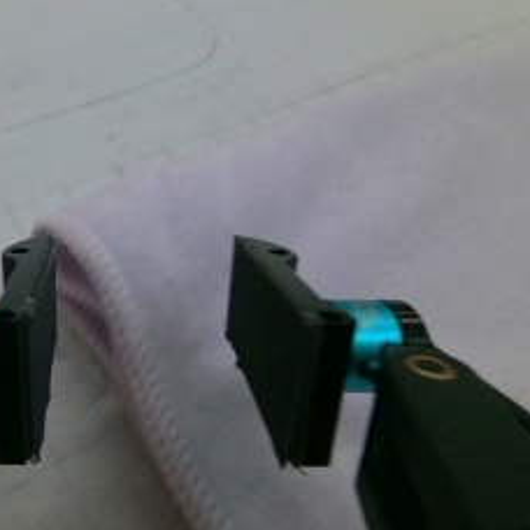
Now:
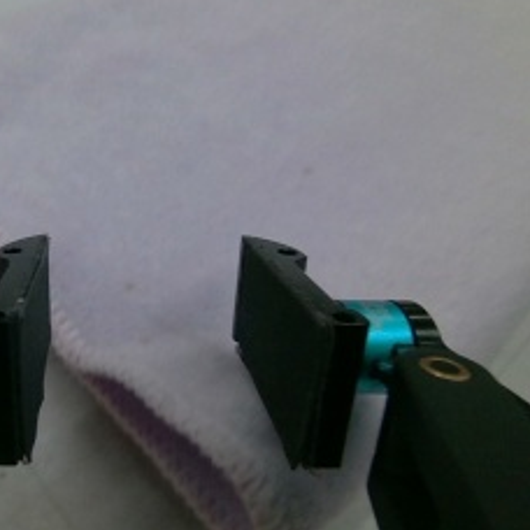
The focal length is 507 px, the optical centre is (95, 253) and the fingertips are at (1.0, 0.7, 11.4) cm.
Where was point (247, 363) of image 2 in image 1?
[361, 492]
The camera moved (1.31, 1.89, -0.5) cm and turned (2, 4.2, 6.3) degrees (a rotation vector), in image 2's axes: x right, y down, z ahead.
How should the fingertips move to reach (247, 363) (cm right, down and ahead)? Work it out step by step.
Match in image 1: (361, 492)
Lens distortion: small
With the camera's turn undone = (361, 492) rotated by (-2, -4.2, -6.3) degrees = (344, 476)
Disparity in y = 476 - 363 = 113 px
Pixels from centre = 476 - 253 = 223 px
Depth = (focal length * move down - pixels from centre * move ahead) / disparity = (507 * 1.89 - 223 * (-0.5)) / 113 = (958.23 - (-111.5)) / 113 = 1069.73 / 113 = 9.5 cm
Right of the camera = (x - centre x) * depth / focal length = (247 - 95) * 9.5 / 507 = 2.8 cm
Down from the camera = (y - centre y) * depth / focal length = (363 - 253) * 9.5 / 507 = 2.1 cm
From the fingertips = (right, down, depth) - fingertips = (2.8, 2.1, 9.5) - (1.0, 0.7, 11.4) = (1.8, 1.4, -1.9) cm
Between the fingers? yes
